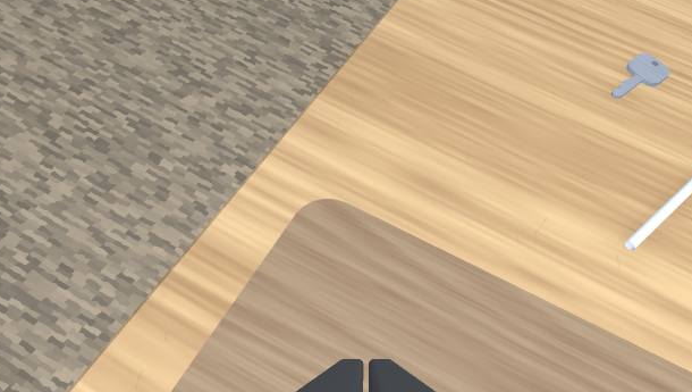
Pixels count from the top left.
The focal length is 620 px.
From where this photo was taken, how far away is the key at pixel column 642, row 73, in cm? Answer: 35.2 cm
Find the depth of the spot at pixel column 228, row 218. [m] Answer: 0.281 m
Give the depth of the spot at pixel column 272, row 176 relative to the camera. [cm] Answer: 29.5 cm
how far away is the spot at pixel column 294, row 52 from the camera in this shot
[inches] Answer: 57.8 in
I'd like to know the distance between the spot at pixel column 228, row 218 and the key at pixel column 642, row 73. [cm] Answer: 25.1 cm
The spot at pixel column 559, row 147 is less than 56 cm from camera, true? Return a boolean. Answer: true
